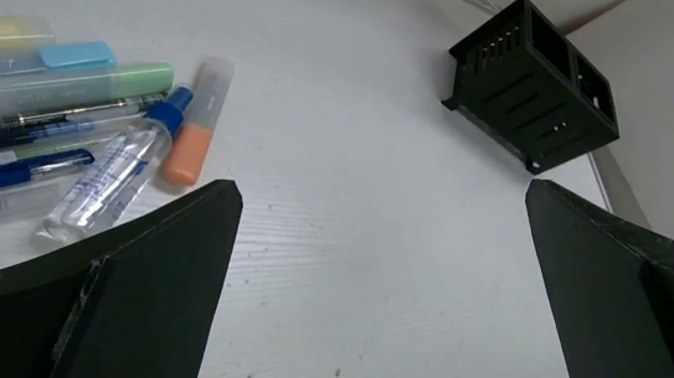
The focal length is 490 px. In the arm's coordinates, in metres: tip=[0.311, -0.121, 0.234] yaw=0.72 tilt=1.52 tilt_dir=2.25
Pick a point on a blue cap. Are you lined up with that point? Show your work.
Blue cap: at (169, 110)
Spot straight below the gripper: (148, 329)
Offset right in the image ≈ -0.033 m (measured parallel to the ground, though from here the point appears right of the landing spot)
Offset up in the image ≈ 0.137 m
Image right, in the arm's axes = (cos(yaw), sin(yaw)) = (cos(0.72), sin(0.72)) = (0.752, 0.659)
Image up, in the arm's axes = (-sin(yaw), cos(yaw)) = (-0.659, 0.752)
Move = offset right × image right + offset up × image up = -0.033 × (0.752, 0.659) + 0.137 × (-0.659, 0.752) = (-0.115, 0.081) m
Target = tip + move = (0.311, -0.121) + (-0.115, 0.081) = (0.196, -0.040) m
Distance to move = √((-0.115)² + 0.081²) = 0.141 m
Lined up (within 0.02 m)? 0.141 ≥ 0.02, so no
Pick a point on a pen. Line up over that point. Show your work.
Pen: at (40, 167)
Spot straight below the gripper: (148, 329)
Offset right in the image ≈ -0.088 m
Offset up in the image ≈ 0.077 m
Image right, in the arm's axes = (cos(yaw), sin(yaw)) = (cos(0.72), sin(0.72)) = (0.752, 0.659)
Image up, in the arm's axes = (-sin(yaw), cos(yaw)) = (-0.659, 0.752)
Move = offset right × image right + offset up × image up = -0.088 × (0.752, 0.659) + 0.077 × (-0.659, 0.752) = (-0.117, 0.000) m
Target = tip + move = (0.311, -0.121) + (-0.117, 0.000) = (0.194, -0.121) m
Distance to move = √((-0.117)² + 0.000²) = 0.117 m
Lined up already (within 0.02 m)? 0.117 ≥ 0.02, so no
